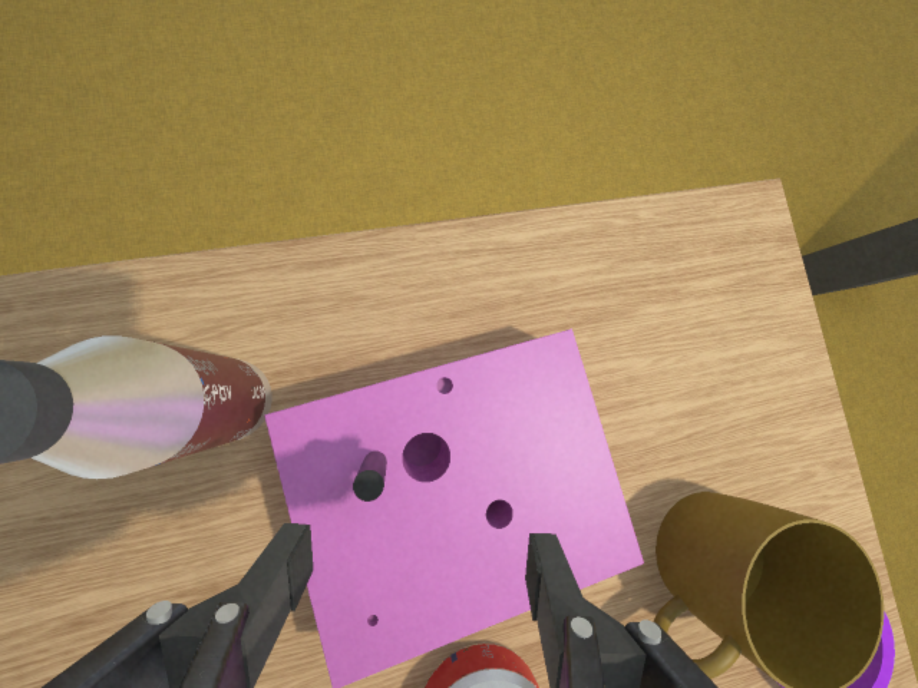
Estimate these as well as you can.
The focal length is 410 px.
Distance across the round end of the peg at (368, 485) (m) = 0.014
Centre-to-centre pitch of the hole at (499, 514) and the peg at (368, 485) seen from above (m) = 0.080
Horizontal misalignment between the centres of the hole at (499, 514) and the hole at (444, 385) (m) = 0.083
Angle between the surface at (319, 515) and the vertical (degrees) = 90
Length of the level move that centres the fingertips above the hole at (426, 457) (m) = 0.014
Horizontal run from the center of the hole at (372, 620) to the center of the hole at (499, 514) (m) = 0.090
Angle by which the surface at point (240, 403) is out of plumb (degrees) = 0
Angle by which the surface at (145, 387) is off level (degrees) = 66
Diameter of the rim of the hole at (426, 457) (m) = 0.029
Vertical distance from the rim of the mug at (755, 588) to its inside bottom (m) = 0.077
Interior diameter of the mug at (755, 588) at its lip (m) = 0.093
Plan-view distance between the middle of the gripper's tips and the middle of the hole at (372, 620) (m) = 0.080
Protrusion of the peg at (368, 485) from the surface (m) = 0.058
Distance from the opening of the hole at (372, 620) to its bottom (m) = 0.006
